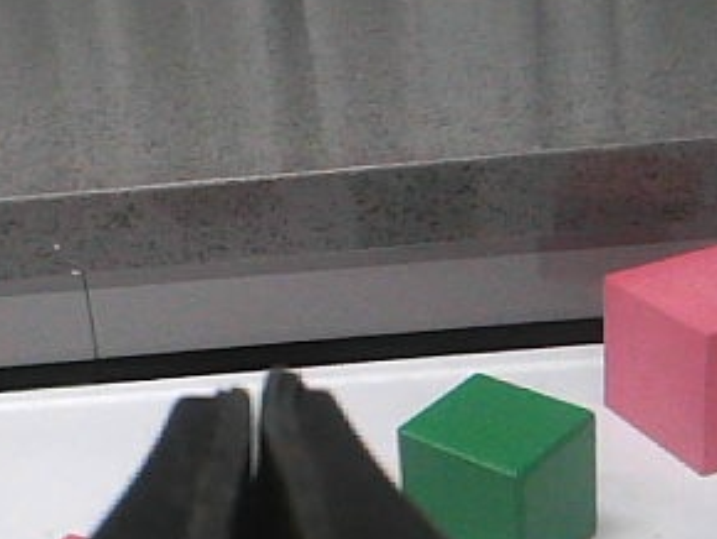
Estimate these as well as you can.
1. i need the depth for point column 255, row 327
About 57.2 cm.
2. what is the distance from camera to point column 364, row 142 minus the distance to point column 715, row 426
Close to 9.3 cm.
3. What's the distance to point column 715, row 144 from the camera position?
The depth is 53.1 cm.
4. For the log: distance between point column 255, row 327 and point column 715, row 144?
Around 21.9 cm, point to point.
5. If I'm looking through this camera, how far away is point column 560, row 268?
Estimated at 56.4 cm.
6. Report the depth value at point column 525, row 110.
Roughly 58.7 cm.
